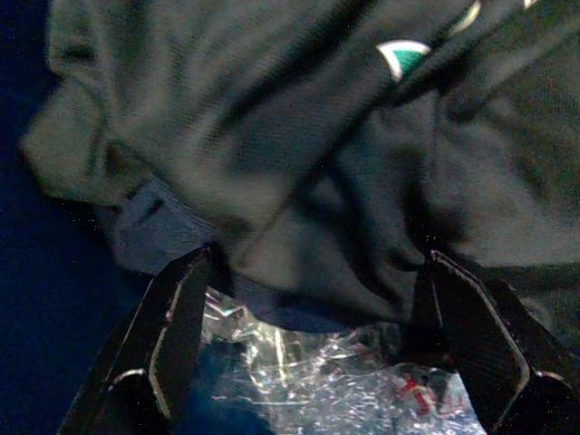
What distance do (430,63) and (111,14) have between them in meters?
0.076

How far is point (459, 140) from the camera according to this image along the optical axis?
9.5 cm

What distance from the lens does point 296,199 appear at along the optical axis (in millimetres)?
103

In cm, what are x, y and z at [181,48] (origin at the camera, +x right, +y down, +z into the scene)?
(-2.5, -3.9, 8.6)

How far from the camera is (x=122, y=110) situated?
8.8 centimetres

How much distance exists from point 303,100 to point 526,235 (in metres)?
0.073

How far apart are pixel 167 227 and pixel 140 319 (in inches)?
2.12

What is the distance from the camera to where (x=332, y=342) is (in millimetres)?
149

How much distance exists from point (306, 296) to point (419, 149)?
53mm

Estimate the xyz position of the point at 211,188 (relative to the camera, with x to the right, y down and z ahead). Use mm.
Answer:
(-20, -6, 93)

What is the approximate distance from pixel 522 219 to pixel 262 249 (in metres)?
0.073

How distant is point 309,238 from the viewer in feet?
0.350

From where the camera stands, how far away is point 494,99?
0.299 feet

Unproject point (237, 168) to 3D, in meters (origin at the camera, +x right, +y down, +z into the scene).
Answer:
(-0.013, -0.011, 0.091)

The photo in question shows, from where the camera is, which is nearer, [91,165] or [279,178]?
[279,178]

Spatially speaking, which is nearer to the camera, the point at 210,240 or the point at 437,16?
the point at 437,16

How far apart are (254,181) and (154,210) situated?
5.0 centimetres

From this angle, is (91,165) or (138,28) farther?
(91,165)

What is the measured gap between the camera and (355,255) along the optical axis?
0.358ft

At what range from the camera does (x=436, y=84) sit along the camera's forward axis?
0.288 feet

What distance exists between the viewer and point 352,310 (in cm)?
11.7
